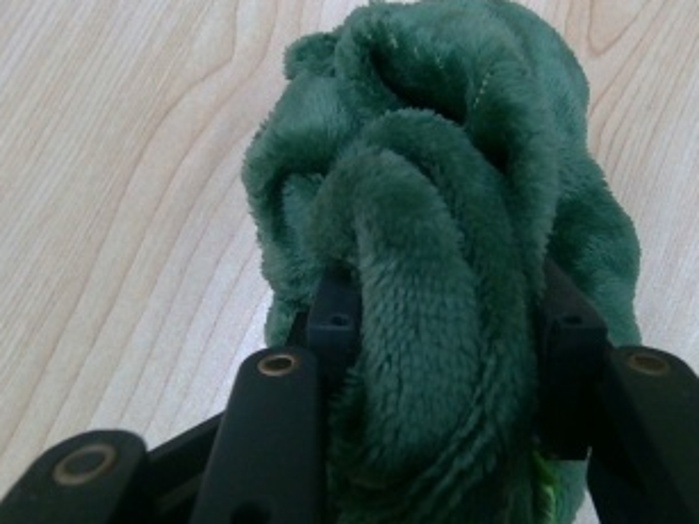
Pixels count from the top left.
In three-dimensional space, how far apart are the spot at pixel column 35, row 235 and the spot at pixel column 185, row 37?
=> I get 85 millimeters.
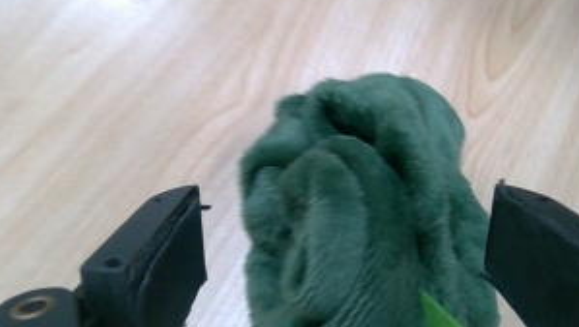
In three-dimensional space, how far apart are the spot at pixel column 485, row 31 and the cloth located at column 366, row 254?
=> I get 195 millimeters.
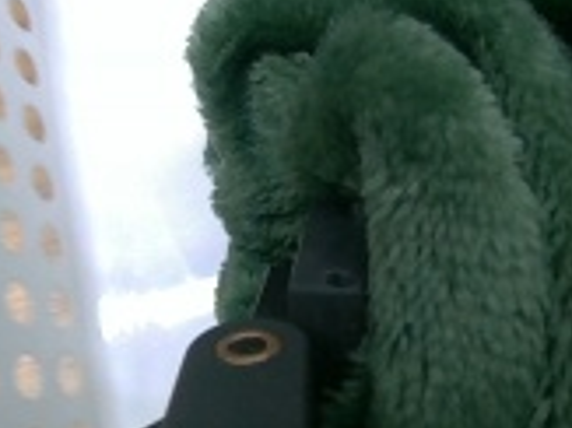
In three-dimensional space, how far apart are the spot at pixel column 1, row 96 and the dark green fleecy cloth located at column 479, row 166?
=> I get 132 millimeters.
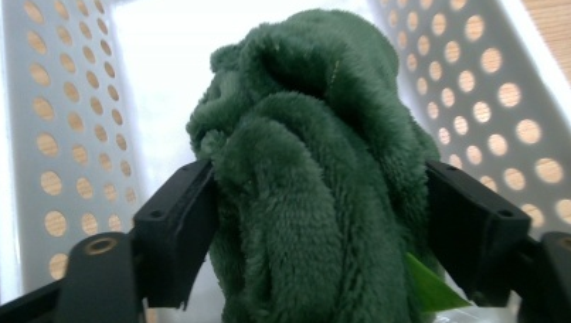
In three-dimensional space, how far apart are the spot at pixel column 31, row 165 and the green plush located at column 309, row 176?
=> I get 91 millimeters.
